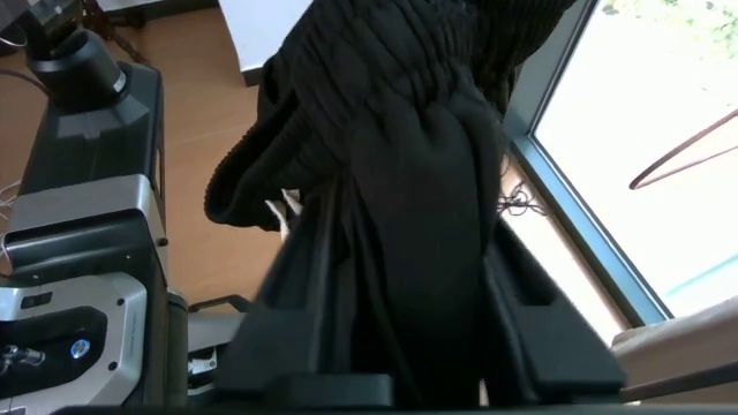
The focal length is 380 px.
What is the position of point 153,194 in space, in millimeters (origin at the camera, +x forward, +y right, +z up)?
(440, -253, 12)

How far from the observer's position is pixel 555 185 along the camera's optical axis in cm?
137.9

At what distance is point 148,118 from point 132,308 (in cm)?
25.2

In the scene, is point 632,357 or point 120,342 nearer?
point 120,342

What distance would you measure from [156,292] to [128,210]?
0.10 m

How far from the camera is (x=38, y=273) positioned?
38.8cm

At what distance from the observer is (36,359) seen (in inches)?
13.30

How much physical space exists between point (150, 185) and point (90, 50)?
18.2 centimetres

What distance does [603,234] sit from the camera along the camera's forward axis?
1246mm

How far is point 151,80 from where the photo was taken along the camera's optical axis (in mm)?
513

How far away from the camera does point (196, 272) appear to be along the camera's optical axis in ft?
4.29

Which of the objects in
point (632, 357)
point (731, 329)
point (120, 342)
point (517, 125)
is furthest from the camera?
point (517, 125)

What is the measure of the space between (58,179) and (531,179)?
56.10 inches

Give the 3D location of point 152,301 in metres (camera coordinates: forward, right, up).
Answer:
(0.377, -0.218, -0.100)

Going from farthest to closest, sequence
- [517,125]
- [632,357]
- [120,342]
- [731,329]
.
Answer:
[517,125], [632,357], [731,329], [120,342]

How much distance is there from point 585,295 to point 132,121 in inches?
50.28

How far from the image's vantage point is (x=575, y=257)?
1241 millimetres

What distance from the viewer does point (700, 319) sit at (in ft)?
2.38

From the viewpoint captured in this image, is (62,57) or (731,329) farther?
(731,329)

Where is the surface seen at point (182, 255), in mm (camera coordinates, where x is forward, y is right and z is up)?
(1346, -667, -187)

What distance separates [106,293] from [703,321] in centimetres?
99.9

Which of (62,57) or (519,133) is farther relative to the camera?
(519,133)

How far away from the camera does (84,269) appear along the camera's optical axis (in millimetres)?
391
